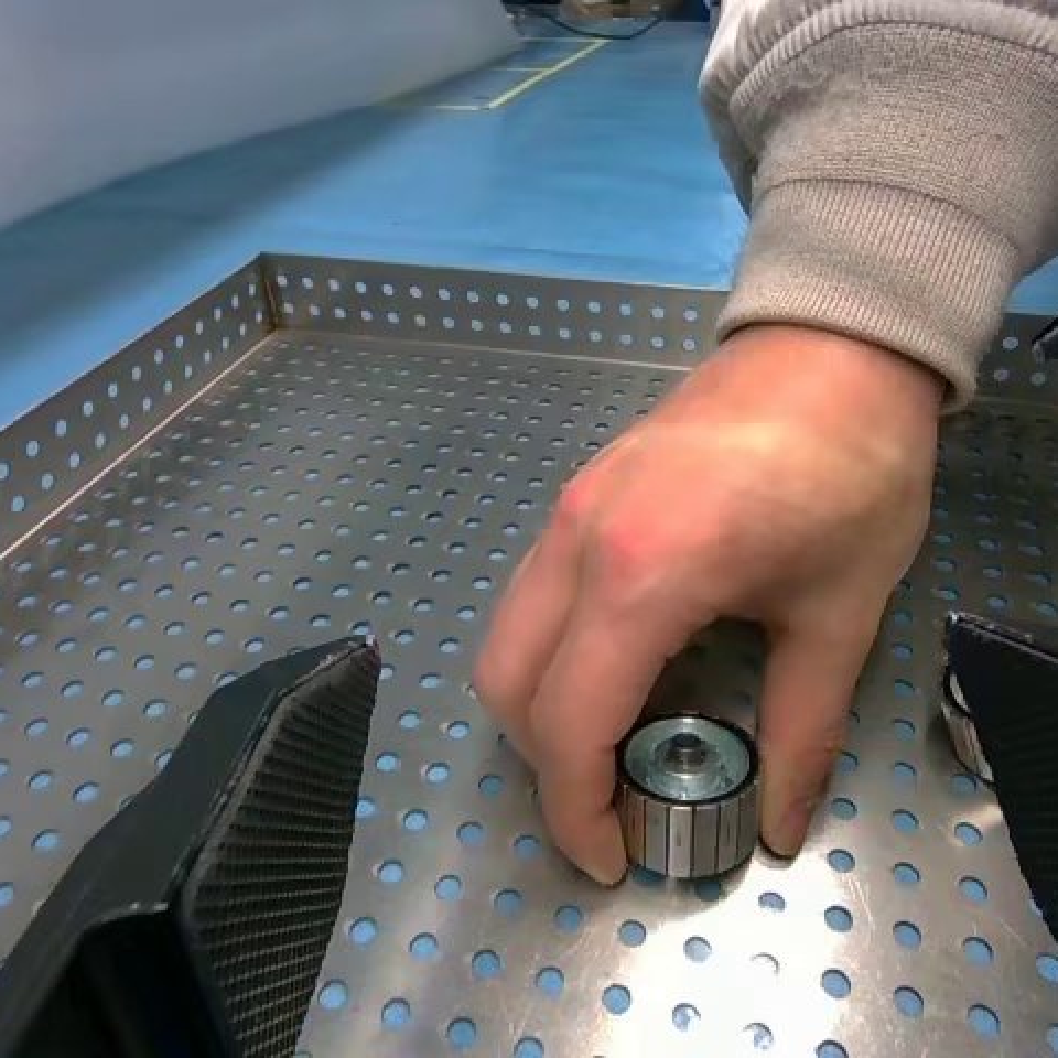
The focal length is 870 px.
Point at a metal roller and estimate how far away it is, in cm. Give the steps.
Location: (688, 776)
Opposite edges: (686, 715), (686, 876)
Span in pixels = 876 − 715 = 161 px
True span ≈ 3.6 cm
Depth = focal length × true span ÷ span in pixels = 870 × 3.6 ÷ 161 = 19.5 cm
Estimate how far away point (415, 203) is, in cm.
56.0
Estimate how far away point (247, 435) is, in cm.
35.1
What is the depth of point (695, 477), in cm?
17.9
